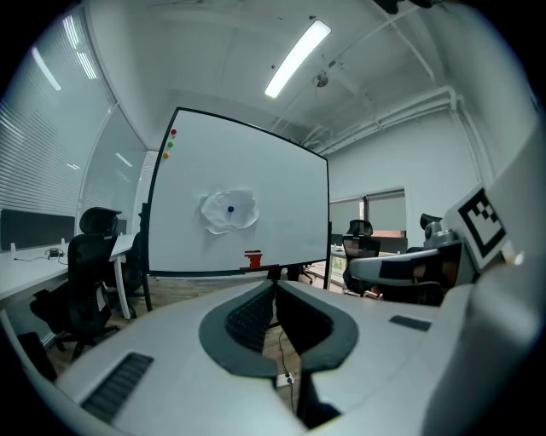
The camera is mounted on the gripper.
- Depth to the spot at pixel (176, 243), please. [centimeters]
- 51.4 cm
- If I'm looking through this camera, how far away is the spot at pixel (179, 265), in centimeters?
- 51.4 cm
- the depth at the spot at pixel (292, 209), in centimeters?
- 84.4 cm
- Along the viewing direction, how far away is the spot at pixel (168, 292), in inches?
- 60.9 in
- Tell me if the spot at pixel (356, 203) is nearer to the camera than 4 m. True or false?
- True
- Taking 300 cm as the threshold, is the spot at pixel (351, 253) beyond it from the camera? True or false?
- False
